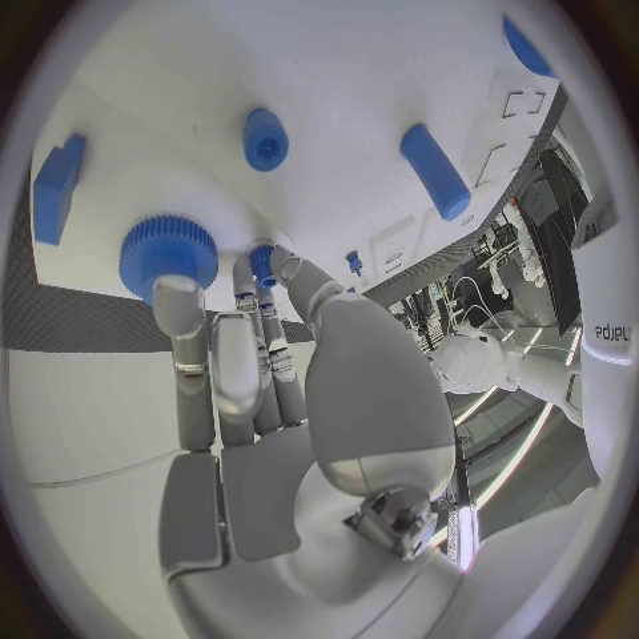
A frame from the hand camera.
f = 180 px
**Question:** Which lies at the greater depth: the point at (x=199, y=205) or the point at (x=230, y=294)?
**Answer:** The point at (x=230, y=294)

**Question:** Which lies at the greater depth: the point at (x=318, y=136) or the point at (x=388, y=236)?
**Answer:** The point at (x=388, y=236)

**Question:** Which lies at the greater depth: the point at (x=418, y=305) or the point at (x=214, y=302)?
**Answer:** The point at (x=418, y=305)

**Question:** Find the distance between the point at (x=357, y=240) and the camera. Use cm.
**Answer:** 16.5 cm

**Question:** How long would a straight line from the point at (x=418, y=305) to the point at (x=230, y=294) be in cm?
**Answer:** 85.4 cm

